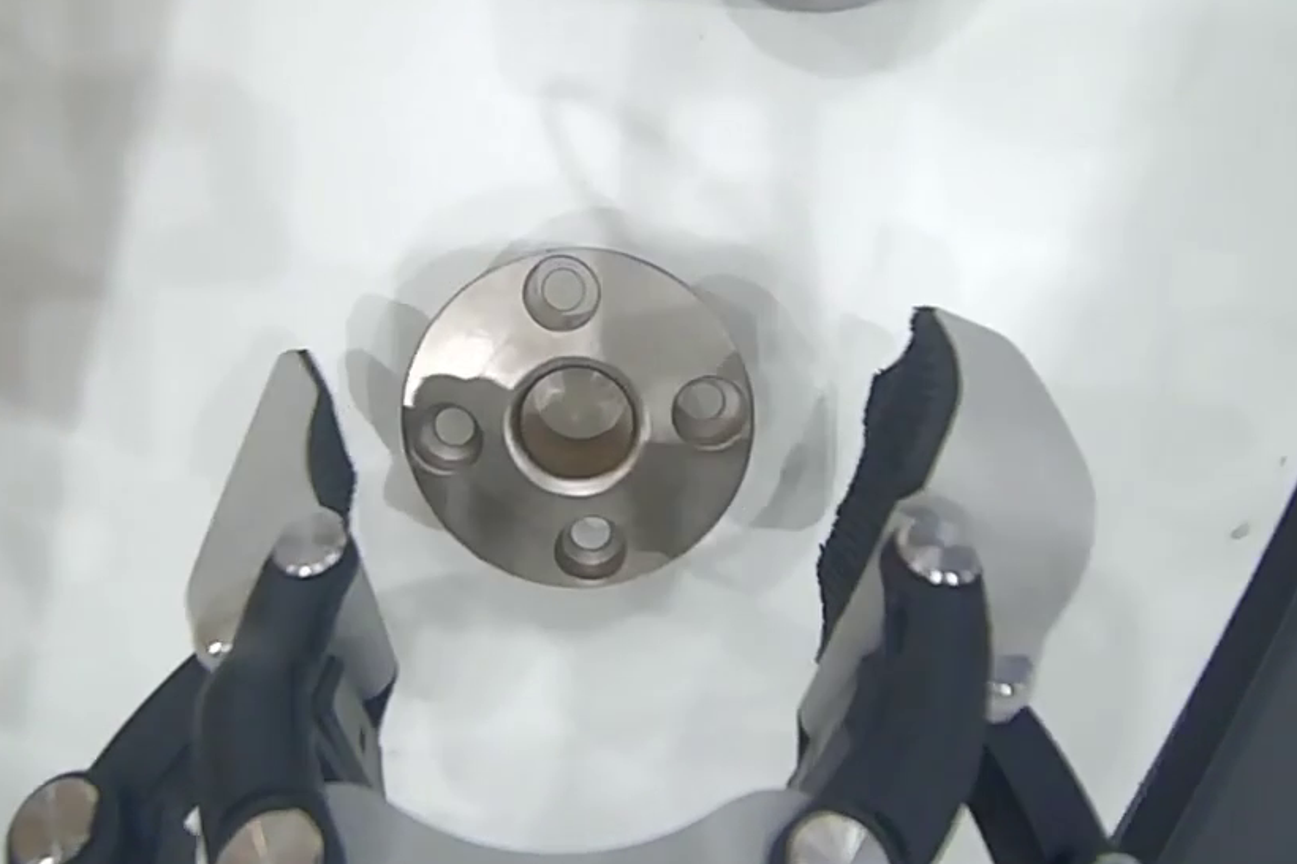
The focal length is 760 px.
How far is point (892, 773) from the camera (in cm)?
6.4
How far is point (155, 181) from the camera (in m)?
0.136
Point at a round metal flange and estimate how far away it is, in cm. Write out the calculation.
Position in the image: (576, 394)
Edges: (429, 502), (726, 332)
Apparent span = √((726 − 429)² + (502 − 332)²) = 342 px
Actual span ≈ 5.3 cm
Depth = focal length × actual span / apparent span = 760 × 5.3 / 342 = 11.8 cm
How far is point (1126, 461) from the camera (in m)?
0.140
